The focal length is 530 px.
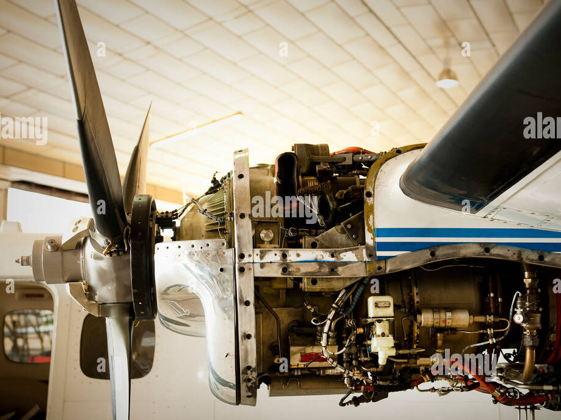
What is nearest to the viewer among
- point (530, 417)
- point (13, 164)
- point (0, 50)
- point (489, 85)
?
point (489, 85)

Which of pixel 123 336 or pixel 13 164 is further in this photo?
pixel 13 164

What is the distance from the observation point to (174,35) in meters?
6.43

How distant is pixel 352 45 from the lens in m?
6.79

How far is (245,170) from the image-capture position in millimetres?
3107

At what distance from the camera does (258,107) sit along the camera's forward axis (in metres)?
8.64

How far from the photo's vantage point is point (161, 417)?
15.5 ft

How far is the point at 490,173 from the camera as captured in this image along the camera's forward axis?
240cm

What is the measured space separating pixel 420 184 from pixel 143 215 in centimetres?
160

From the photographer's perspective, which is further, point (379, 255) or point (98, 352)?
point (98, 352)

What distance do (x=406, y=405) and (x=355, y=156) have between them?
2.48 meters

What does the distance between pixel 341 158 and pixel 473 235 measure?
0.93 metres

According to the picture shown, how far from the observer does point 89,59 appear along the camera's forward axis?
2.68 meters

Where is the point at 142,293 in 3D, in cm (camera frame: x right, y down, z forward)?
(-81, 49, 311)

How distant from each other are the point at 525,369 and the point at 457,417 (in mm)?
1866

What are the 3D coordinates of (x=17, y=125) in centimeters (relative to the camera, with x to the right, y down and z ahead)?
(-439, -140, 898)

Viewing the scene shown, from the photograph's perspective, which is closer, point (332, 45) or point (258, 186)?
point (258, 186)

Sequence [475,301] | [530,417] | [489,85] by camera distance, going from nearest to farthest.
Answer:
[489,85]
[475,301]
[530,417]

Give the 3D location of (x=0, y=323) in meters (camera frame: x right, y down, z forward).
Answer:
(-4.03, 1.64, 7.61)

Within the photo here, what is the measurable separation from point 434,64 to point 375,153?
4.63 metres

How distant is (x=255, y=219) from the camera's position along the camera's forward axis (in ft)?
10.0

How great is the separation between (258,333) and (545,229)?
1.70m

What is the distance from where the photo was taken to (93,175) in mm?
2829
